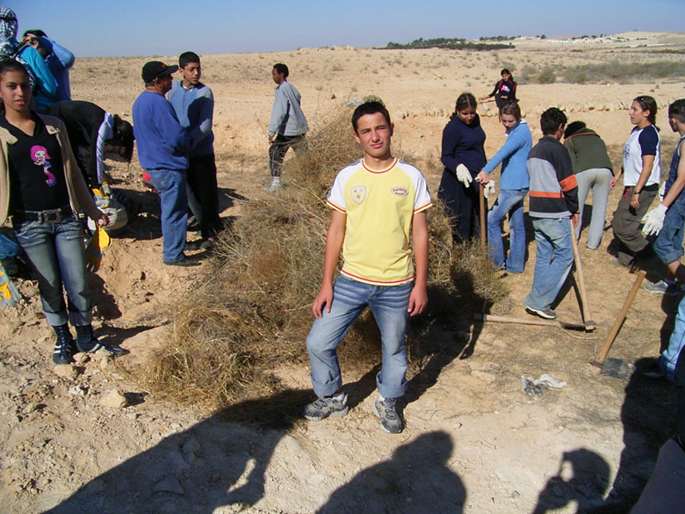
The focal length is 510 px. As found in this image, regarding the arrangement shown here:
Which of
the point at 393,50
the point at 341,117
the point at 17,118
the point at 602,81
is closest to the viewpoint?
the point at 17,118

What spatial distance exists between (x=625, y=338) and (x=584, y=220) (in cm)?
335

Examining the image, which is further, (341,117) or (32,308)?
(341,117)

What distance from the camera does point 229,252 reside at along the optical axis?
457cm

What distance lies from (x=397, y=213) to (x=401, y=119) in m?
8.73

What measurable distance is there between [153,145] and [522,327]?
3.57 m

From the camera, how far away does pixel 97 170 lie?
4.43m

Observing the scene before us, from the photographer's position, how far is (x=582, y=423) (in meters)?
3.12

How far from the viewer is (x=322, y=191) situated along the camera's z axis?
4691 mm

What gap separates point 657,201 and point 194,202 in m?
6.50

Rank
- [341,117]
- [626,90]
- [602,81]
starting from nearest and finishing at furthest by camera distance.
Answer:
1. [341,117]
2. [626,90]
3. [602,81]

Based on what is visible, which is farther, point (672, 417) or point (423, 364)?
point (423, 364)

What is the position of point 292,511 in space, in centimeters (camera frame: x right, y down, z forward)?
(-23, 120, 242)

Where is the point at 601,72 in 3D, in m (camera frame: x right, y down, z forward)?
(15.74, -11.22, 31.20)

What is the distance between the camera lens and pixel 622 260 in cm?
557

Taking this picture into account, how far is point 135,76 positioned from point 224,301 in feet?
77.7

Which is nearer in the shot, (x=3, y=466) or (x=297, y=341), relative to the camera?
(x=3, y=466)

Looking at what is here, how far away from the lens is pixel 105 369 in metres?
3.35

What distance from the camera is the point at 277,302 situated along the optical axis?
3.87m

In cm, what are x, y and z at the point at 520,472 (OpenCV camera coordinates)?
(95, 115, 274)

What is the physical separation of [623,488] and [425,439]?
1.03 metres

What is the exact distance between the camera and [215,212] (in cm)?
538

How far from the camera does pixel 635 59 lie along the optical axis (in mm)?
42906
